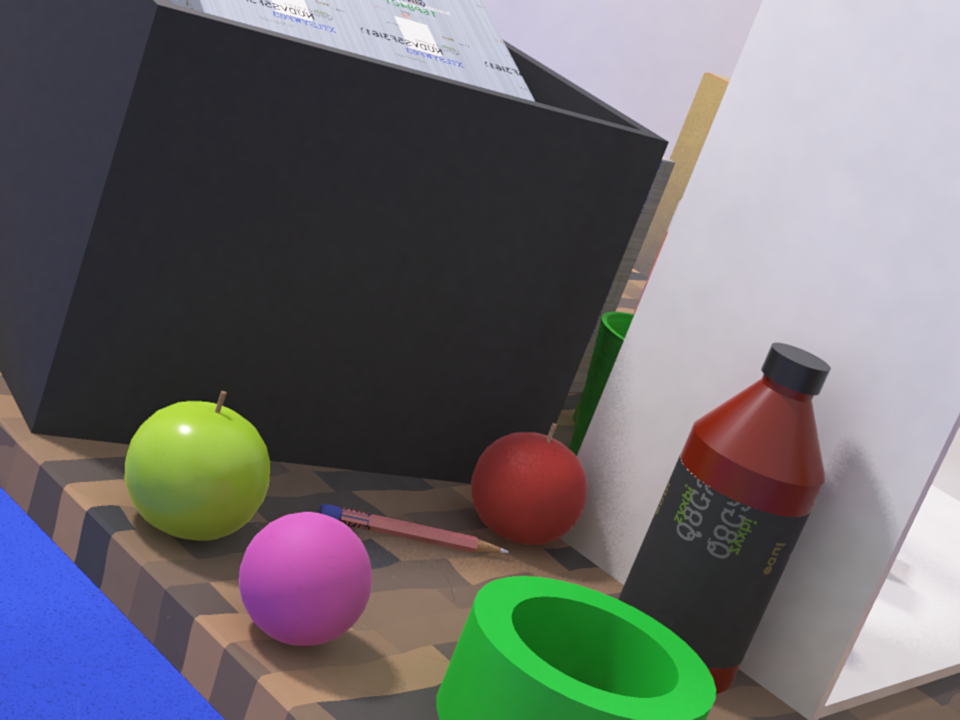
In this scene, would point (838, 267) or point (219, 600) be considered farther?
point (838, 267)

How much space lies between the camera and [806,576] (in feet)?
2.72

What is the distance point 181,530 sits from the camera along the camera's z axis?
75.3 centimetres

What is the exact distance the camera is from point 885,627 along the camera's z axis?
3.149ft

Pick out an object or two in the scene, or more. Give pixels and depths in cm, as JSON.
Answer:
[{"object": "pencil", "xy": [408, 530], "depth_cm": 85.6}, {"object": "bottle", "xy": [733, 513], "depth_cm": 78.2}]

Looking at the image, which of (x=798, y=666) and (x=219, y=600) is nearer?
(x=219, y=600)

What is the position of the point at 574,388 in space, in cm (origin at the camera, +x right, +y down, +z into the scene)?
(6.7, 2.0, 118.2)

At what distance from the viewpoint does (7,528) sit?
7.994 feet

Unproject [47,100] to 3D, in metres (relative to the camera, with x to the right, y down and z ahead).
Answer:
(-0.225, -0.135, 0.871)

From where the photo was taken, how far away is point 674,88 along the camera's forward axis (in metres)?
3.26

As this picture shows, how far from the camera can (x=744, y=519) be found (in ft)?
2.56

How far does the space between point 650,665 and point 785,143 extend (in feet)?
0.90

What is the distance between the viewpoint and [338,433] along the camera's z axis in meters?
0.90

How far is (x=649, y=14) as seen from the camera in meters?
3.23

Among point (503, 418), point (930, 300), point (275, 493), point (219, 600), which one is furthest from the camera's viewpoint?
point (503, 418)

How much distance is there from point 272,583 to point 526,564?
0.22 m

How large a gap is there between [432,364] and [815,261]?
21.5cm

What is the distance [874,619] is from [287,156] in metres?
0.43
